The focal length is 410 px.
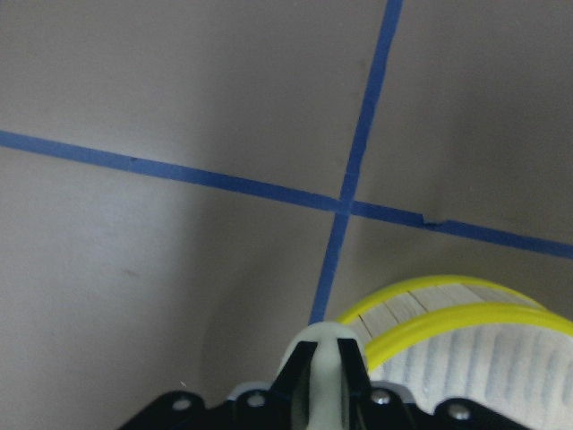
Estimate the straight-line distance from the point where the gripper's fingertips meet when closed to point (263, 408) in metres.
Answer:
0.055

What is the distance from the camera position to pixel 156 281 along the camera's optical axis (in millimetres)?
283

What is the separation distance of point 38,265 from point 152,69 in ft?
0.496

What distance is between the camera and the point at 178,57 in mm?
262

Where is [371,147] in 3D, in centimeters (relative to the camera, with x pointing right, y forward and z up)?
(5.4, 27.5, 4.4)

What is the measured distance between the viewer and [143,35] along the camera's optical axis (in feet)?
0.849

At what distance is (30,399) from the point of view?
11.49 inches

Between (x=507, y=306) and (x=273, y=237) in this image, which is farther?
(x=273, y=237)

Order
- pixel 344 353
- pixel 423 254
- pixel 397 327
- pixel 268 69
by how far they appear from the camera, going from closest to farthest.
pixel 344 353, pixel 397 327, pixel 268 69, pixel 423 254

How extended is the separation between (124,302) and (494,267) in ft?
0.850

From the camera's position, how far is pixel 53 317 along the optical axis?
28.4 cm

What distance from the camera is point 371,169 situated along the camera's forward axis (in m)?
0.278

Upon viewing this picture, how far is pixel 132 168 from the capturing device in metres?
0.271

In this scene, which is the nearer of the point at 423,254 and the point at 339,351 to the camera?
the point at 339,351

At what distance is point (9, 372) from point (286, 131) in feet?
0.839

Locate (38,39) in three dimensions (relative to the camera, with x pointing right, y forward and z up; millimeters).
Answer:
(-156, 256, 109)

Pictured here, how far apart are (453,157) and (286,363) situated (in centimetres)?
20.0

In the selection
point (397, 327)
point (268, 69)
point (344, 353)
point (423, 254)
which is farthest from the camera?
point (423, 254)

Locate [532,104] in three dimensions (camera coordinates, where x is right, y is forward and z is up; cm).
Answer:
(16.2, 27.6, 7.3)

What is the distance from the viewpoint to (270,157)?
0.274m

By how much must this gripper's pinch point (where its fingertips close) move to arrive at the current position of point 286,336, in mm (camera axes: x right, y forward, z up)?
(-14, 132, -28)

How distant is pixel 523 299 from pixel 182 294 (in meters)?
0.233

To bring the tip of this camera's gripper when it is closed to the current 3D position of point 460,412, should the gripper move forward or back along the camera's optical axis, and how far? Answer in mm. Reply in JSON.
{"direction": "back", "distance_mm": 57}

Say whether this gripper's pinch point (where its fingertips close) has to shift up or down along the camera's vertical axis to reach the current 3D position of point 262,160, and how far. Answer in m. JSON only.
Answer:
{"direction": "up", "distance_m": 0.094}

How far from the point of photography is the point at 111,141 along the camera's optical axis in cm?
26.7

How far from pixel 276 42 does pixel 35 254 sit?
0.212m

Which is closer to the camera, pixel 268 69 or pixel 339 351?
pixel 339 351
